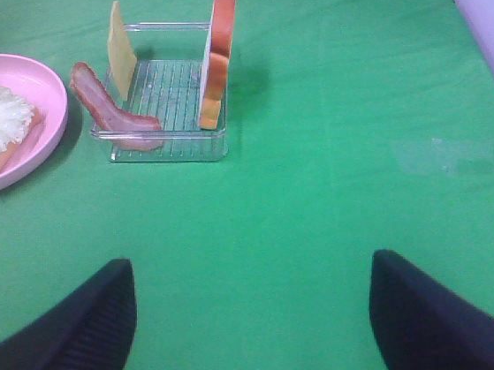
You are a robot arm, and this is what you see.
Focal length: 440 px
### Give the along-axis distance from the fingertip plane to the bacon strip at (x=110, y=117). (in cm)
33.8

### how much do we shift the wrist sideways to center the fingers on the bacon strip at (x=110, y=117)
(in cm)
left: 13.1

